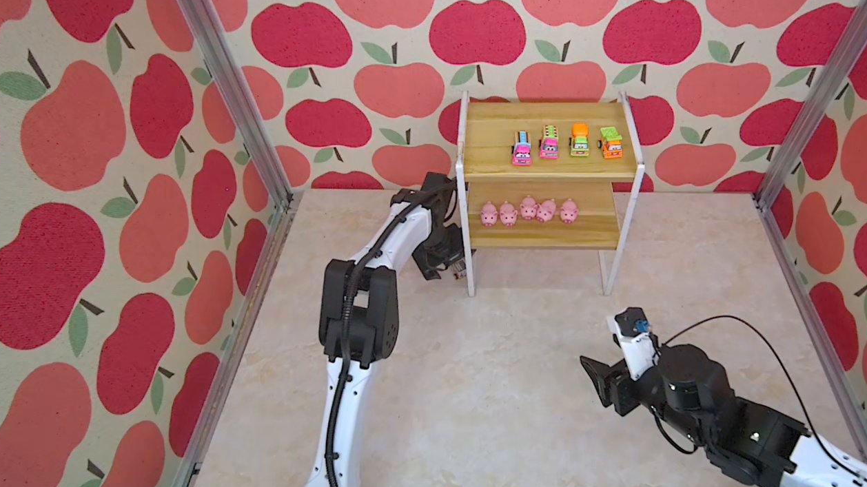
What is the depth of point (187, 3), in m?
0.878
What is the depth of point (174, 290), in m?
0.858
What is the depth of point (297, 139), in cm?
114.4
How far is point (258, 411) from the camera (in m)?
0.901
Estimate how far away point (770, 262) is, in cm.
110.7
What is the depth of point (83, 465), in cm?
67.9
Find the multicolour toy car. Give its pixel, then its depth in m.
(610, 142), 0.812 m
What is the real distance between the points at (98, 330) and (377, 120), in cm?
63.4
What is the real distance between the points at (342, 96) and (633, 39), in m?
0.605
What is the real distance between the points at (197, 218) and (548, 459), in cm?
75.2
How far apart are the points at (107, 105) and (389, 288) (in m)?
0.492
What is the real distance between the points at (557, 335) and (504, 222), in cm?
25.0
